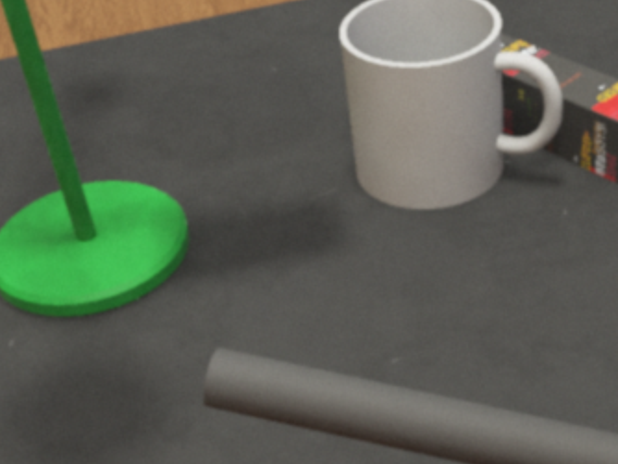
- Euclidean distance the spot at pixel x=87, y=267 to the mug seen at x=435, y=106: 209 mm
- the mug seen at x=435, y=106 depth value: 646 mm
- sensor-to-spot at pixel x=367, y=415 distance: 408 mm
- the spot at pixel x=509, y=0 depth (from camera): 879 mm
- camera depth of the spot at pixel x=570, y=91: 690 mm
